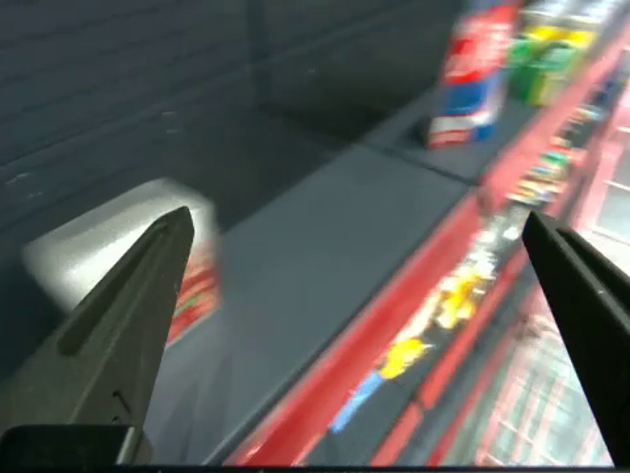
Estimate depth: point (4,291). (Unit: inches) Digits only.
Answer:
13.7
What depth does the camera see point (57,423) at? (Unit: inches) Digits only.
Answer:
2.6
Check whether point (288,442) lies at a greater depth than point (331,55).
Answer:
No.
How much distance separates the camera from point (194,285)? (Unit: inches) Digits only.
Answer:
11.1
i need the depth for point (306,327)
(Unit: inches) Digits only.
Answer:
11.7
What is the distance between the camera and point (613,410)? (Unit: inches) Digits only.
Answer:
3.4
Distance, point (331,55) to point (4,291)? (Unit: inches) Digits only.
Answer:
20.3
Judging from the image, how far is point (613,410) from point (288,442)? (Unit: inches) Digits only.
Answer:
8.3
